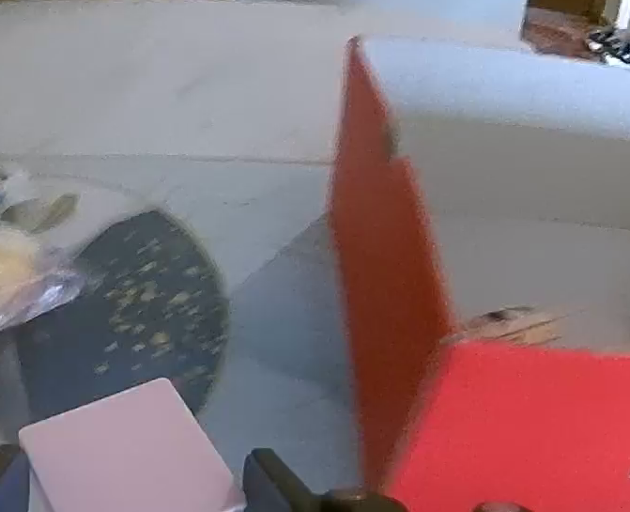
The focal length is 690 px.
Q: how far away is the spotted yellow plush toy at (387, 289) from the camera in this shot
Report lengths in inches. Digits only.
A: not found
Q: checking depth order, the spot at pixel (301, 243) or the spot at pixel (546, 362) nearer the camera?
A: spot at pixel (546, 362)
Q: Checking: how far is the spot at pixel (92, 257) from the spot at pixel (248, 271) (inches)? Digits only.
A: 3.3
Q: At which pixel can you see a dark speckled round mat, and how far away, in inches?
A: (154, 297), 13.6in
